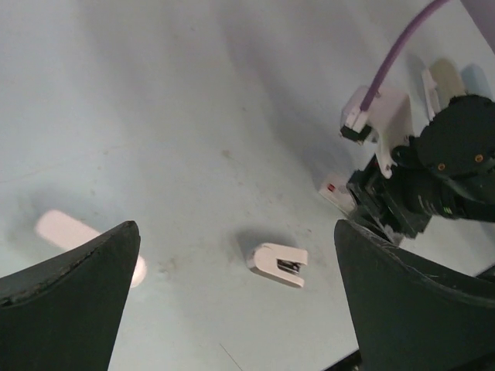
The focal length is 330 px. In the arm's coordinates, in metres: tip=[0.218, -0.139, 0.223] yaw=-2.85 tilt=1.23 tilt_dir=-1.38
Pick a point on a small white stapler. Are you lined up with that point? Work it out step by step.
Small white stapler: at (276, 260)
Going straight down, the gripper lands at: (180, 269)
Gap right in the image ~ 0.098 m
Gap up in the image ~ 0.009 m
Image right, in the arm's axes = (cos(yaw), sin(yaw)) = (cos(-2.85), sin(-2.85)) = (-0.958, -0.287)
Image up, in the arm's axes = (-sin(yaw), cos(yaw)) = (0.287, -0.958)
Move = gap right * image right + gap up * image up = 0.098 * (-0.958, -0.287) + 0.009 * (0.287, -0.958) = (-0.091, -0.037) m
Target = tip + move = (0.218, -0.139) + (-0.091, -0.037) = (0.127, -0.176) m
Length of the move = sqrt((-0.091)**2 + (-0.037)**2) = 0.098 m
Lined up (within 0.02 m)? 0.098 >= 0.02, so no
